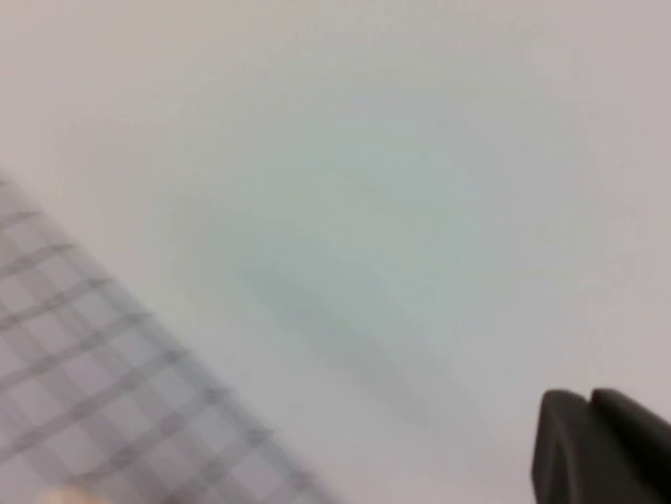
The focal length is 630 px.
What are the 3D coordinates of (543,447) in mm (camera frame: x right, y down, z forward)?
(38, 33, 113)

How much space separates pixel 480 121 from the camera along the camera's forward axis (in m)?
0.328

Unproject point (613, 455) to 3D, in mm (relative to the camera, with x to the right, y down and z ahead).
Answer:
(41, 28, 90)

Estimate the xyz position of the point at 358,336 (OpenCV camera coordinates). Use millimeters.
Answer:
(21, 51, 411)

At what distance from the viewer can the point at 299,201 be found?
40.0 centimetres

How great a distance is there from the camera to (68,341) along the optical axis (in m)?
0.467

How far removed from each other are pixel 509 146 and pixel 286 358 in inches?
8.47

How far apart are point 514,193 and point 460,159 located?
34mm

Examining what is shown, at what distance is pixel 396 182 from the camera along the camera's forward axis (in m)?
0.362

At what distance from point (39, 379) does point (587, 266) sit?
364mm

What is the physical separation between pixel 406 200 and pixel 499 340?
0.319 feet

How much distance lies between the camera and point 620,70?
0.290 meters

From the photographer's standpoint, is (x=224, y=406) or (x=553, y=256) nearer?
(x=553, y=256)

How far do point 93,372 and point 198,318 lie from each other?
0.270ft

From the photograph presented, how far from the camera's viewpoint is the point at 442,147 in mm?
342

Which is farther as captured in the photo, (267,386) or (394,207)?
(267,386)

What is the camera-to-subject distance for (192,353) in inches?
19.34

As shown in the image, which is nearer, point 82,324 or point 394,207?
point 394,207

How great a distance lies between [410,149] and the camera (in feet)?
1.154

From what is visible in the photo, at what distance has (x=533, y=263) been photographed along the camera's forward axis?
1.114ft

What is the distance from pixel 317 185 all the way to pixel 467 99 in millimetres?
106
